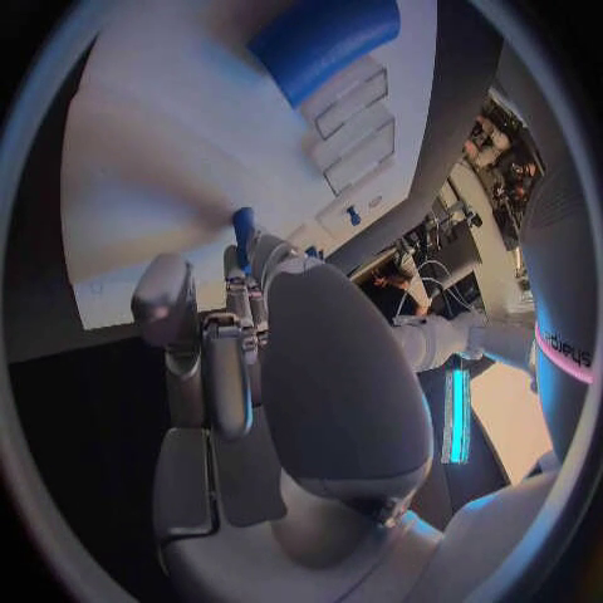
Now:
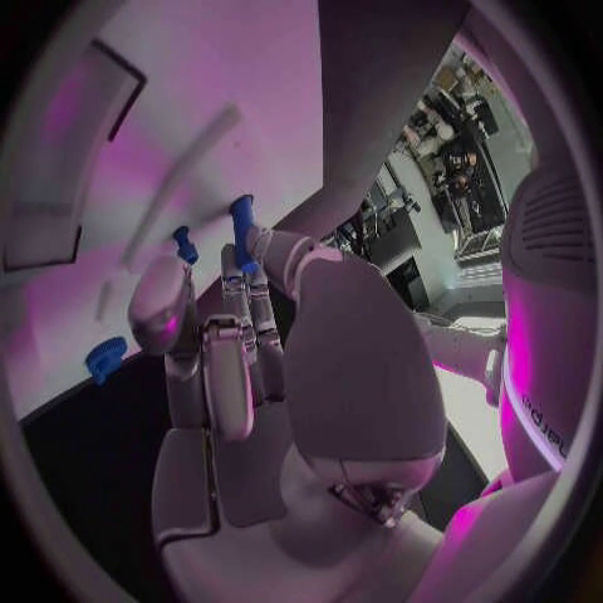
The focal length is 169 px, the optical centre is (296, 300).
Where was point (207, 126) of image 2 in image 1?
[382, 162]
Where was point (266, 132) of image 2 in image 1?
[396, 167]
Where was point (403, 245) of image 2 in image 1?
[464, 259]
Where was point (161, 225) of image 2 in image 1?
[347, 199]
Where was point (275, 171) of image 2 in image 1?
[392, 185]
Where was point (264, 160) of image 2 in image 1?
[390, 179]
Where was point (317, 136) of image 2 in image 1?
[412, 168]
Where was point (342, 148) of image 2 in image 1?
[421, 174]
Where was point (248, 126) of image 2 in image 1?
[392, 164]
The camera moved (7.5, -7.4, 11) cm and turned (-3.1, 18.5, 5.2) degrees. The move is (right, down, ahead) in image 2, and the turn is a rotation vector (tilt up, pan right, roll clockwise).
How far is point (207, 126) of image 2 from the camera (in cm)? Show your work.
In image 1: (382, 162)
Lens distortion: too large to triangulate
Estimated depth ≈ 5.7 cm
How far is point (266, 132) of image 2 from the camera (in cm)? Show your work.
In image 1: (396, 167)
Lens distortion: too large to triangulate
Estimated depth ≈ 8.3 cm
